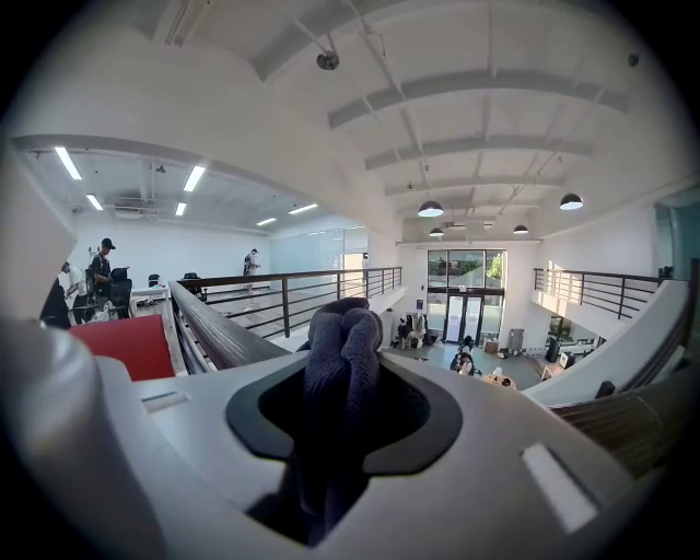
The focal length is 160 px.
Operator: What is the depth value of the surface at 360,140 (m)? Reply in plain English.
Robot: The z-distance from the camera to the surface at 360,140 is 2.778 metres.
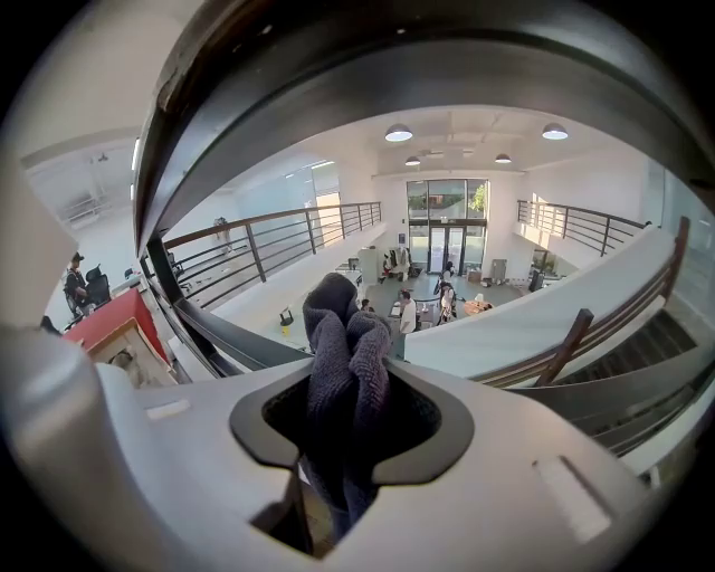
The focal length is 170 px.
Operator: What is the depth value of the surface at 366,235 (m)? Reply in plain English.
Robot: The z-distance from the camera to the surface at 366,235 is 5.054 metres.
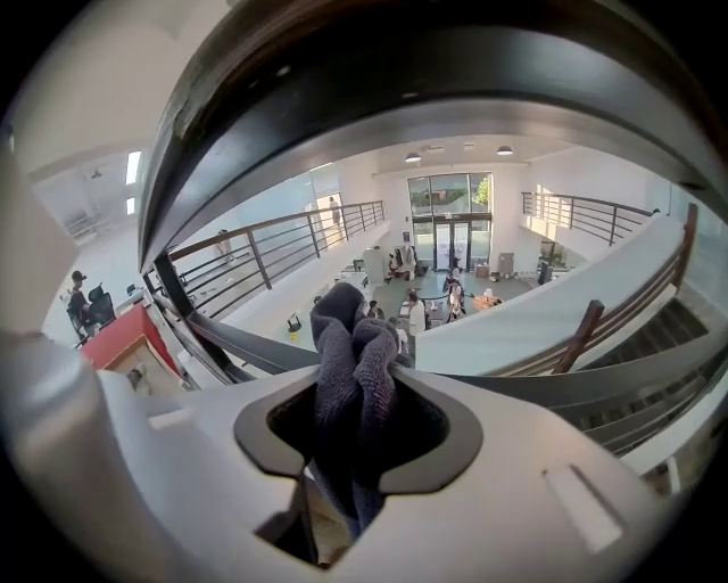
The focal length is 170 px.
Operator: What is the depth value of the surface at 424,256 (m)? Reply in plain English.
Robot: The z-distance from the camera to the surface at 424,256 is 7.495 metres.
